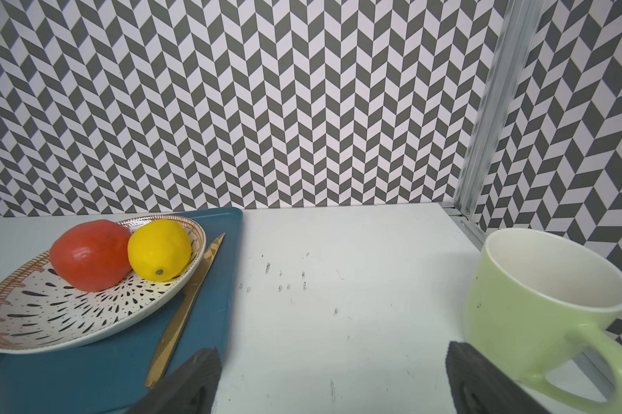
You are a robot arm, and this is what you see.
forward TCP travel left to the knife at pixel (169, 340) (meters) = 0.090
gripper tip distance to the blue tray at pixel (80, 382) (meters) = 0.248
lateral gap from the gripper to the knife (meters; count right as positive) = -0.135
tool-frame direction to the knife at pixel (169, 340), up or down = down
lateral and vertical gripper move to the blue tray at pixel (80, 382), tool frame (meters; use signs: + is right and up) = [-0.203, -0.130]
